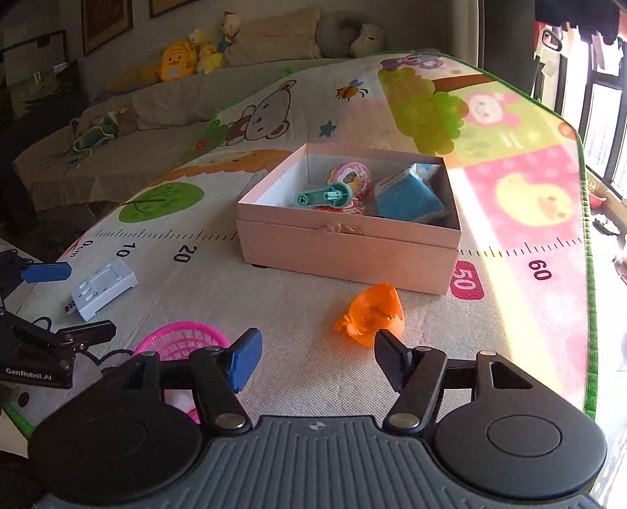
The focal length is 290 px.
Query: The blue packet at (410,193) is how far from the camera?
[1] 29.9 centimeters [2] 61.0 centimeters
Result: [1]
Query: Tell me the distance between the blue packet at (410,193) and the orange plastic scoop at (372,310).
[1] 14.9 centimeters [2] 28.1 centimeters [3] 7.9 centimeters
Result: [1]
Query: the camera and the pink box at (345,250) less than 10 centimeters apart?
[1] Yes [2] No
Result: [2]
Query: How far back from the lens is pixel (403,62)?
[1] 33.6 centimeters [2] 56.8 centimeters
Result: [2]
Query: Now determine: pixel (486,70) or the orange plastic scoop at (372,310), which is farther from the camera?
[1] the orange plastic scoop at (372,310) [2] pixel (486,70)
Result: [2]
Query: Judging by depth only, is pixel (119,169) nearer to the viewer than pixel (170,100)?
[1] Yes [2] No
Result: [1]
